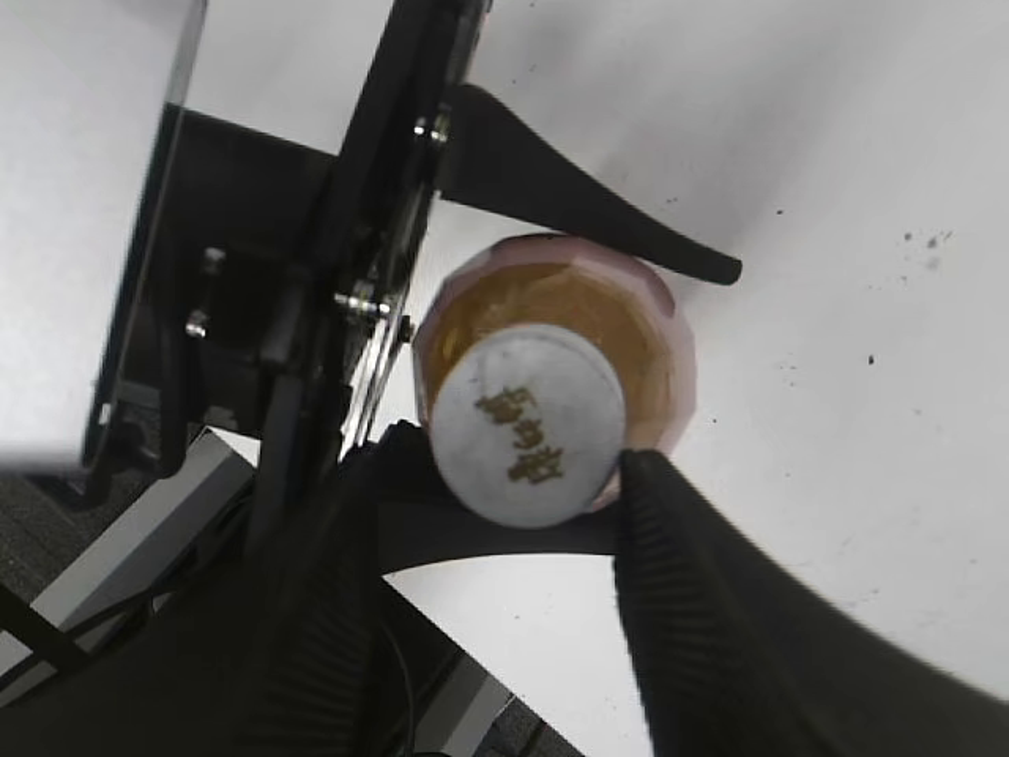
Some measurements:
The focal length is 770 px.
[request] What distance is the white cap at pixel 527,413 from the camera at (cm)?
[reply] About 10.7 centimetres
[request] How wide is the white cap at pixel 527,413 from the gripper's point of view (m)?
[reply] About 0.026 metres
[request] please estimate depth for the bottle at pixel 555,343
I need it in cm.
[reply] About 10.7 centimetres
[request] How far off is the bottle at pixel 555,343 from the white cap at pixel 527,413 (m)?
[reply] About 0.011 metres
